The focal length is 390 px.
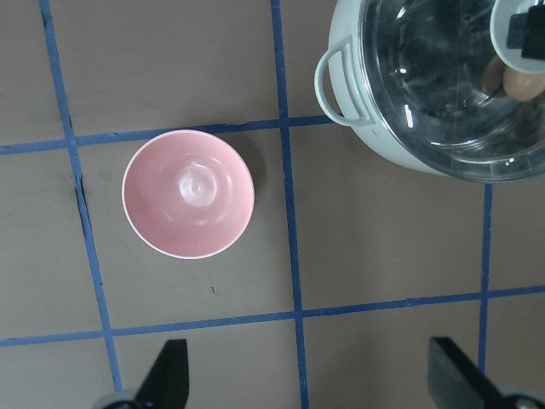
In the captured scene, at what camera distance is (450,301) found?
502 millimetres

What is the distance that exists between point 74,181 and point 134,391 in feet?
0.920

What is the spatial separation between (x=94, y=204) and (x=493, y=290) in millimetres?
502

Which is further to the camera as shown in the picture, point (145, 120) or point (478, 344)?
point (478, 344)

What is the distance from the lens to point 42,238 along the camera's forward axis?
462mm

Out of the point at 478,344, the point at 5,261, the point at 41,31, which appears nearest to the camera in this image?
the point at 41,31

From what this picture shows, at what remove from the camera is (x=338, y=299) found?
1.624 ft

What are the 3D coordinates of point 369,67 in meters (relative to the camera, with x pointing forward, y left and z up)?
(0.314, -0.074, 0.108)

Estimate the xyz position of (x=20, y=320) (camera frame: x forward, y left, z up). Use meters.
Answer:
(0.483, 0.315, -0.144)

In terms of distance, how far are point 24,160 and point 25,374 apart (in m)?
0.275

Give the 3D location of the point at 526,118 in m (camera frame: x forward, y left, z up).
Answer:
(0.377, -0.240, 0.081)

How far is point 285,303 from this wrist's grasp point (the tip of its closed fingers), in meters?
0.340

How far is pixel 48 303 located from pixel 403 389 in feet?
1.536

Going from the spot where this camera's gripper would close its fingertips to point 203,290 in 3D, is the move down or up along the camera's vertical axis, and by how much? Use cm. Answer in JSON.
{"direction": "down", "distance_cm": 4.9}

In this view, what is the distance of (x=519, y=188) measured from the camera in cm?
47.4

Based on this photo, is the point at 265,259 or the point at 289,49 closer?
the point at 289,49

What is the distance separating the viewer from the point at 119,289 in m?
0.480

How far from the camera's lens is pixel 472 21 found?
389 mm

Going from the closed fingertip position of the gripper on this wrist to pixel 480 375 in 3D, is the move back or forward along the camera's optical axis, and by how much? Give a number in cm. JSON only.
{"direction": "back", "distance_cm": 4.4}

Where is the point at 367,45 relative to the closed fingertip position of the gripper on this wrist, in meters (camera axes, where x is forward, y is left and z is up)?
(0.150, -0.060, 0.183)

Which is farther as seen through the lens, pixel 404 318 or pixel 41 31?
pixel 404 318

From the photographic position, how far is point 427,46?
39.9 cm

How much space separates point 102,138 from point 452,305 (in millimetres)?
470

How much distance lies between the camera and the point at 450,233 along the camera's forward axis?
48.2 centimetres

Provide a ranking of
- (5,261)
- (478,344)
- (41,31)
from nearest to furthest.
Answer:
(41,31), (5,261), (478,344)

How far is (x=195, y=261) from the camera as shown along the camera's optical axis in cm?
47.6

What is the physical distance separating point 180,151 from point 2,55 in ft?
0.700
